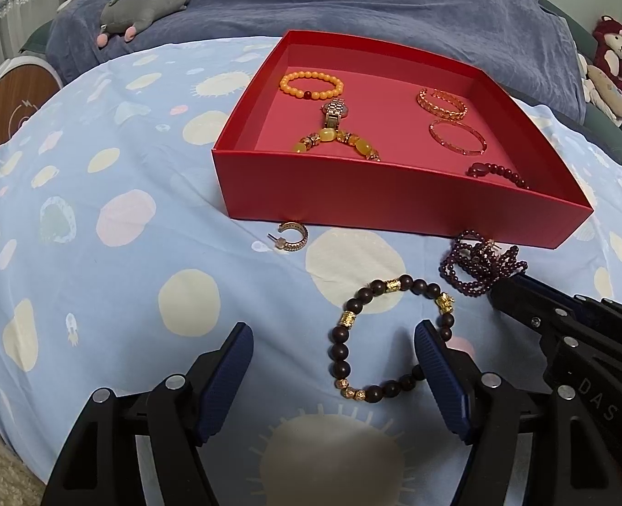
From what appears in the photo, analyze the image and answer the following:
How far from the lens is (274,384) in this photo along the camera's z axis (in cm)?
10.9

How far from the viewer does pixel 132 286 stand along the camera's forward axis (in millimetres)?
127

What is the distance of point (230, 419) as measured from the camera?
0.327 feet

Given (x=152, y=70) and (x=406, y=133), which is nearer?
(x=406, y=133)

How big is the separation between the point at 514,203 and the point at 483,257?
0.121 feet

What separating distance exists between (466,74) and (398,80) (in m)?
0.09

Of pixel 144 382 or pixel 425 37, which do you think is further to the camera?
pixel 425 37

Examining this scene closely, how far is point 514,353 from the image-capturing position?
0.388 ft

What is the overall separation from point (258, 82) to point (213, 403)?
18.8 centimetres

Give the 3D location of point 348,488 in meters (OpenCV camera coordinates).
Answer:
(0.013, 0.097, 0.085)

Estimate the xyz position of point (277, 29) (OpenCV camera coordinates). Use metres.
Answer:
(-0.115, -0.657, 0.637)

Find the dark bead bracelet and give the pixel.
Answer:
[393, 336]

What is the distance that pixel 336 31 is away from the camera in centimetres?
64.8

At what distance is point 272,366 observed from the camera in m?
0.11

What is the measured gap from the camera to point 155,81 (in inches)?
10.47

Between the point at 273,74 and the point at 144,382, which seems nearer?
the point at 144,382

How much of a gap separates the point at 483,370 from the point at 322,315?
3.45 inches

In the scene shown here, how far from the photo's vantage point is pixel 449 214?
0.14 m
